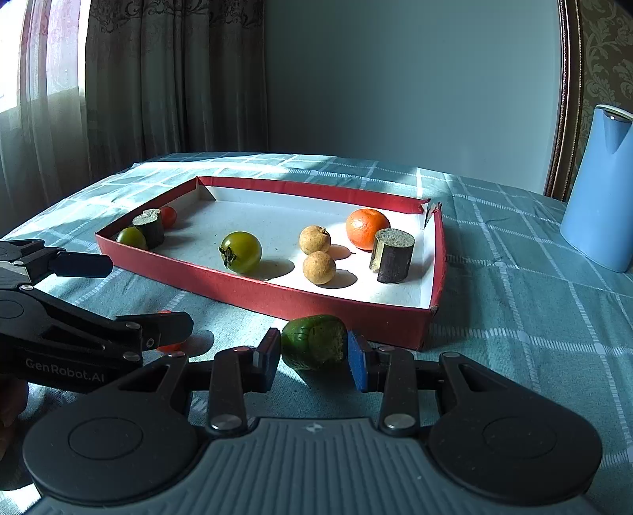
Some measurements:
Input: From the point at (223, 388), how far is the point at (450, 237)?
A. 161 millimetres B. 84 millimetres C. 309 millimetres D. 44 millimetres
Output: C
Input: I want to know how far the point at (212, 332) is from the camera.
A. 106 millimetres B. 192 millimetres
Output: B
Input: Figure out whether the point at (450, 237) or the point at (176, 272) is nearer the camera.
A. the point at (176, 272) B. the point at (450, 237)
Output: A
